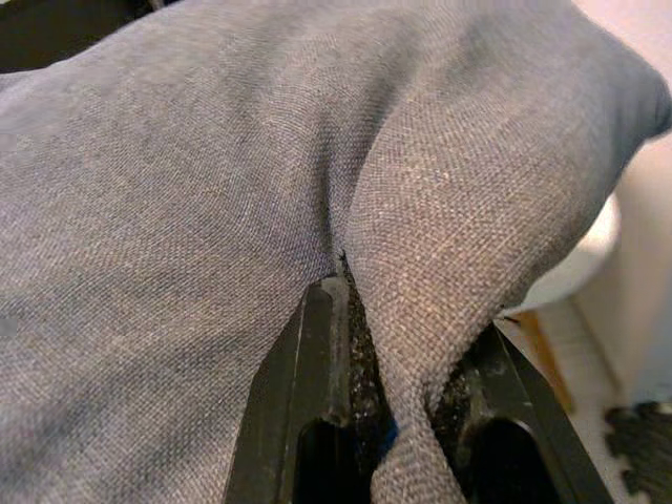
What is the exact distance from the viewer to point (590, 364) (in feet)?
2.890

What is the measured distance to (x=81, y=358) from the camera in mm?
83

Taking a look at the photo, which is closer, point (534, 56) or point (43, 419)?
point (43, 419)

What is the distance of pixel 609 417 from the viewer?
33.04 inches

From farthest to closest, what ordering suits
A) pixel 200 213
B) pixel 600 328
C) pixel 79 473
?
1. pixel 600 328
2. pixel 200 213
3. pixel 79 473

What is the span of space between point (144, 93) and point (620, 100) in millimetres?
130

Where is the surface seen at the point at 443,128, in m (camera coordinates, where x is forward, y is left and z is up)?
(0.092, -0.023, 0.025)

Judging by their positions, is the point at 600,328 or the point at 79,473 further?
the point at 600,328

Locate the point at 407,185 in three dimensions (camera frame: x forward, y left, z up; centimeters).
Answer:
(8.2, -1.3, 1.2)

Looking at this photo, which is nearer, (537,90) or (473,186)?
(473,186)

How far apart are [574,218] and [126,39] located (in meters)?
0.137

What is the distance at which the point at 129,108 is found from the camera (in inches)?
4.57

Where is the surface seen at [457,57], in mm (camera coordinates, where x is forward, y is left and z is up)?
(112, -31, 50)

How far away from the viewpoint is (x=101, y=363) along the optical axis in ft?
0.270

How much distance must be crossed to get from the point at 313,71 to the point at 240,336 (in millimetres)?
74

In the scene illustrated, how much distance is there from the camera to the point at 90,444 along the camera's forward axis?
77 mm

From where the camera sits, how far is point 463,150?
0.277 ft

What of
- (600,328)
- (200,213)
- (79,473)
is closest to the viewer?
(79,473)

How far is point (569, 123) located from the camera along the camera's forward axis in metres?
0.093

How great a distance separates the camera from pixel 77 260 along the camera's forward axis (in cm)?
9.3

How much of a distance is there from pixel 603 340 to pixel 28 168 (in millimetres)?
971

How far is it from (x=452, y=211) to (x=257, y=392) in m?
0.044

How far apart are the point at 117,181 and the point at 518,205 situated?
9.1 cm
